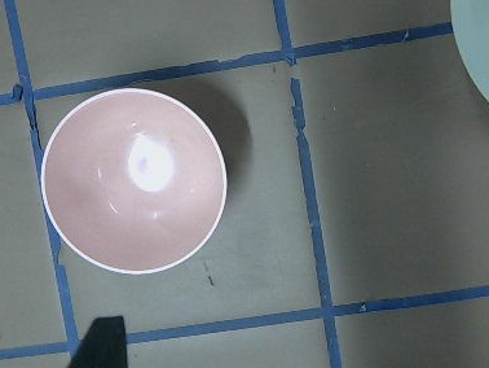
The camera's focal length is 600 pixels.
- forward reach from fingertips to the pink bowl near 132,163: 0.376 meters
- fingertip-to-pink bowl near 132,163 lateral offset: 0.126 meters left
